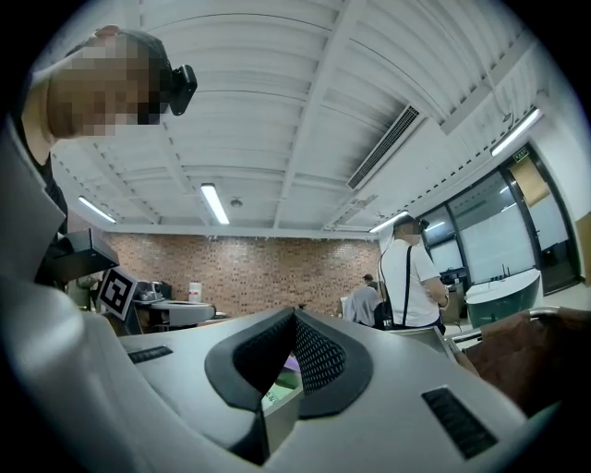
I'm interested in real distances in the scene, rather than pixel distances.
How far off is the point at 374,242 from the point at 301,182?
4.627 m

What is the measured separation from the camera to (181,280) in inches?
134.24

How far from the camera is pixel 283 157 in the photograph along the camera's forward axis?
2.303 metres

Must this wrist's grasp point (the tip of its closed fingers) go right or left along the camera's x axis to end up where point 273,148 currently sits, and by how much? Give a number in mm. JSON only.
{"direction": "left", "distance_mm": 290}

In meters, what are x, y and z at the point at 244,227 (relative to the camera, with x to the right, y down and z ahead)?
(-1.511, -0.346, 4.317)

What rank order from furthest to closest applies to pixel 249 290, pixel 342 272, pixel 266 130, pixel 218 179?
pixel 342 272 → pixel 249 290 → pixel 218 179 → pixel 266 130

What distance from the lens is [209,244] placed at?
3996 mm

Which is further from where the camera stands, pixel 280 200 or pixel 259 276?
pixel 259 276

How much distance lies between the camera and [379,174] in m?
1.976

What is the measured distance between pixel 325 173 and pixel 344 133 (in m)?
0.903

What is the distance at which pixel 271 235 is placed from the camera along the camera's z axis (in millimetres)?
4430

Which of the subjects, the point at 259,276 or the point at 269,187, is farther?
the point at 259,276

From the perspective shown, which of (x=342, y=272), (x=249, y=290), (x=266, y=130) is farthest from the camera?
(x=342, y=272)

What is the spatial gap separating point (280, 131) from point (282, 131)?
2.9cm

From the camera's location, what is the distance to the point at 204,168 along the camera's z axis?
2.319 metres

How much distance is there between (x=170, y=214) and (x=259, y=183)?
3.476 metres

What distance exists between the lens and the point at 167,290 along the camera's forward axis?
2.937 metres

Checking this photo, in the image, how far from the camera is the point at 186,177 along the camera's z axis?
2384mm

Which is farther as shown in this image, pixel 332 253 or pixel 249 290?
pixel 332 253

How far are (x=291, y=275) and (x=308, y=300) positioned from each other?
0.942m

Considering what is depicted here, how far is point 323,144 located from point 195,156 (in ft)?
7.567

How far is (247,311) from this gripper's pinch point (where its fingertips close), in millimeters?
4151

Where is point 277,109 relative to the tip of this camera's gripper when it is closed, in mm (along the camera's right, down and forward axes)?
(-181, -1834, 1391)

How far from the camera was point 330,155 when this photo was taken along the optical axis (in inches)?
87.29

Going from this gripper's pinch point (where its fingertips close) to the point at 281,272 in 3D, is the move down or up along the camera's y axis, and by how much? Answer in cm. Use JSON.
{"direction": "down", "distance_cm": 97.7}

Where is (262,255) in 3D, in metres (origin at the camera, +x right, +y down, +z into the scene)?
(-0.886, 0.529, 4.233)

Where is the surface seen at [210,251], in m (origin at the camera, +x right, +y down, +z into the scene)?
(-2.505, 0.410, 3.918)
